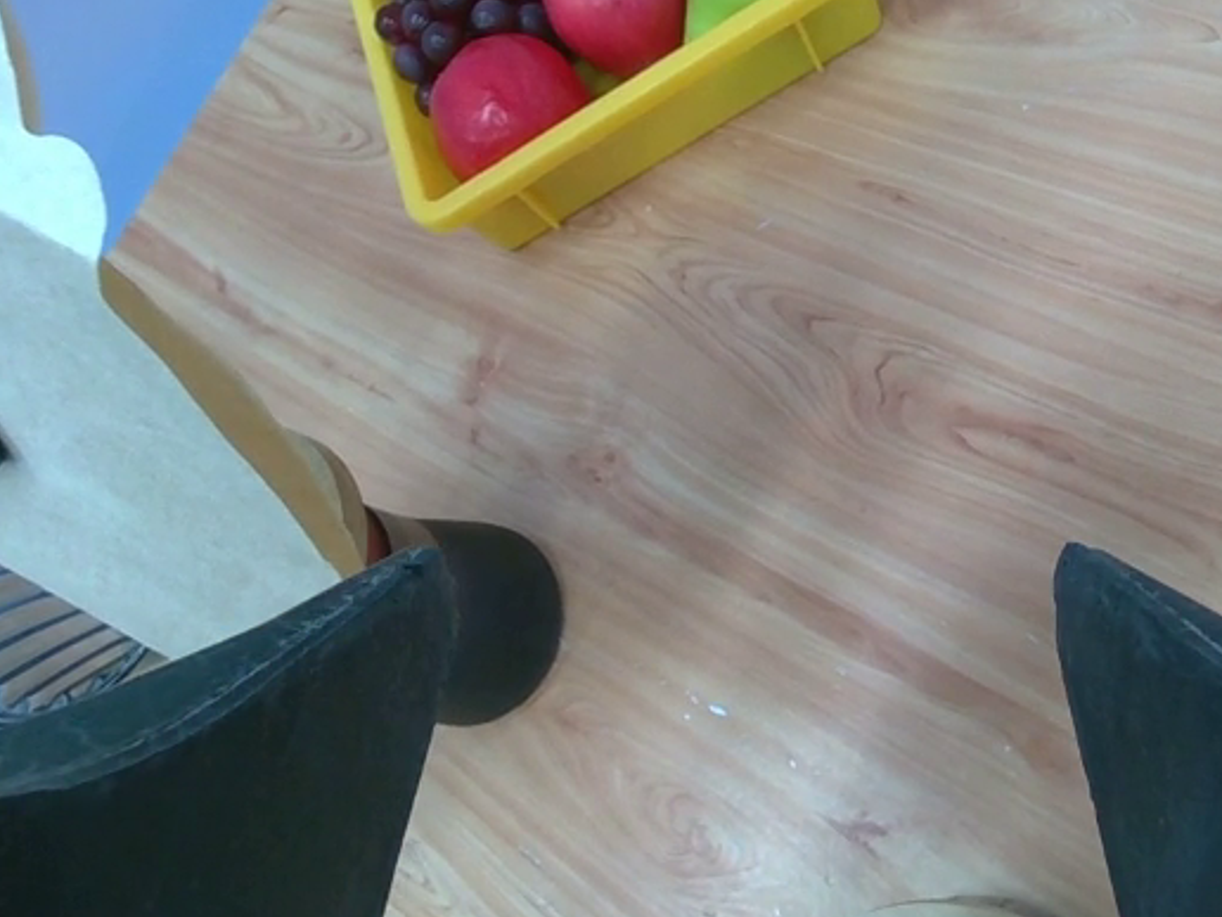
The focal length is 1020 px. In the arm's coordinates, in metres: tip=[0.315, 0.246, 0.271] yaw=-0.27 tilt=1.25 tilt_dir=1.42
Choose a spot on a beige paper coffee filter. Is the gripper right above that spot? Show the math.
Beige paper coffee filter: at (155, 503)
Where the gripper would land: (983, 725)
Gap right in the picture ≈ -0.080 m
Gap up in the picture ≈ 0.010 m
Picture right, in the arm's axes = (cos(yaw), sin(yaw)) = (cos(-0.27), sin(-0.27)) = (0.964, -0.267)
Picture up, in the arm's axes = (-sin(yaw), cos(yaw)) = (0.267, 0.964)
Move = gap right · picture right + gap up · picture up = -0.080 · (0.964, -0.267) + 0.010 · (0.267, 0.964) = (-0.074, 0.031) m
New position = tip + move = (0.315, 0.246) + (-0.074, 0.031) = (0.241, 0.277) m
Distance to move = √((-0.074)² + 0.031²) = 0.080 m
Lined up (within 0.02 m)? 0.080 ≥ 0.02, so no
